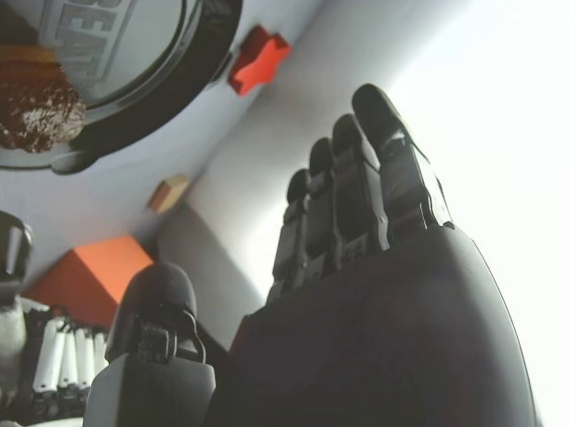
> Camera-wise, the surface at (501, 68) or the surface at (114, 10), which is closer?
(A) the surface at (501, 68) (B) the surface at (114, 10)
(B)
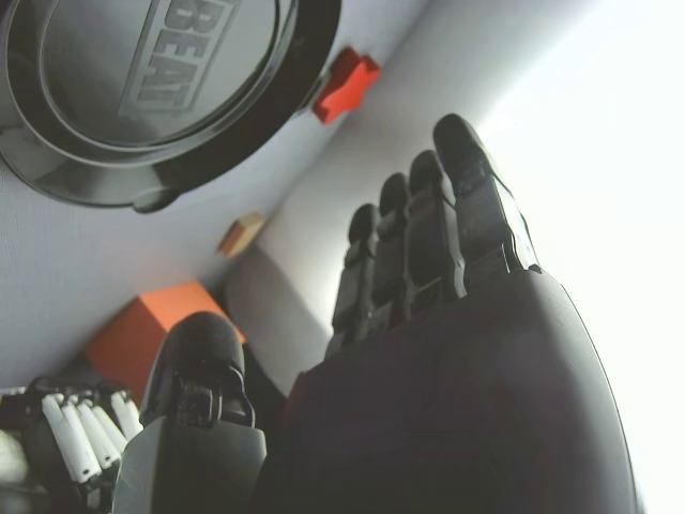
> Camera-wise, the surface at (58, 198) or the surface at (539, 194), which is closer?
(A) the surface at (58, 198) (B) the surface at (539, 194)
(A)
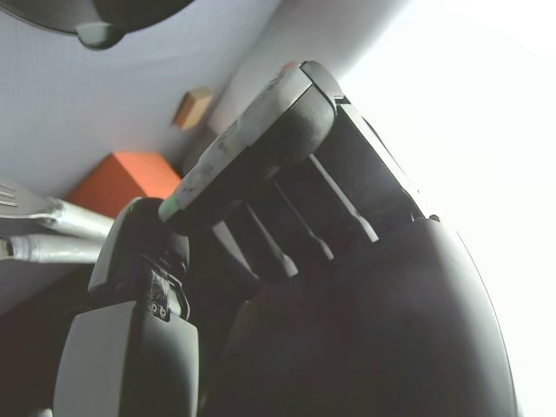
> Camera-wise, the surface at (419, 131) or the surface at (121, 20), which is closer?
(A) the surface at (419, 131) (B) the surface at (121, 20)
(B)
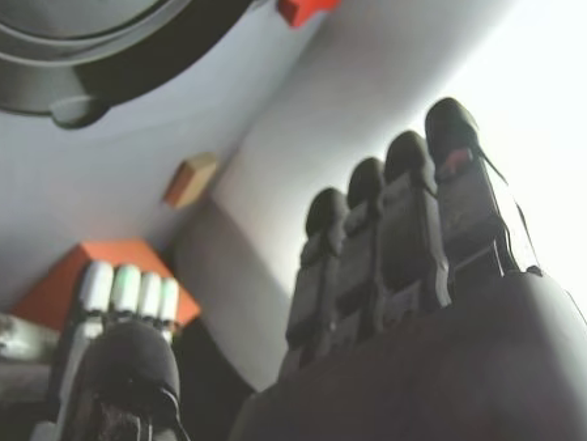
> Camera-wise, the surface at (20, 77) or the surface at (39, 207), which is closer?
(A) the surface at (39, 207) (B) the surface at (20, 77)
(B)
